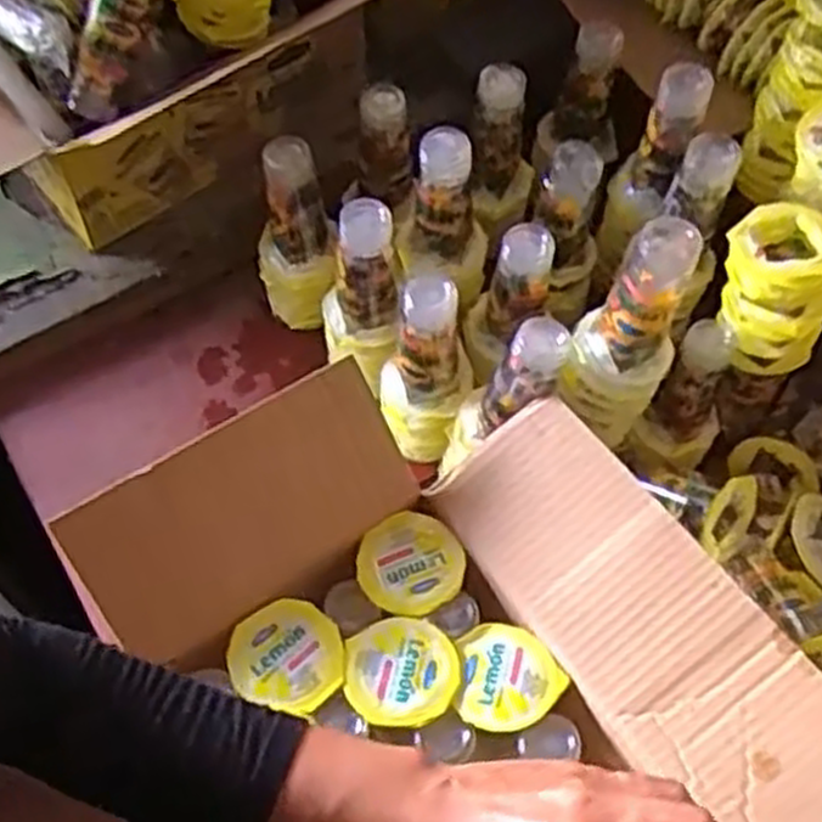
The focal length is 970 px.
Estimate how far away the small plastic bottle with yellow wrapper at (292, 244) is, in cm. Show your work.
Edge pixels: (297, 136), (297, 331)
True size ≈ 16.8 cm
Size in pixels = 331 − 136 = 195 px
Distance from the camera = focal length × true size / size in pixels = 970 × 16.8 / 195 = 83.6 cm
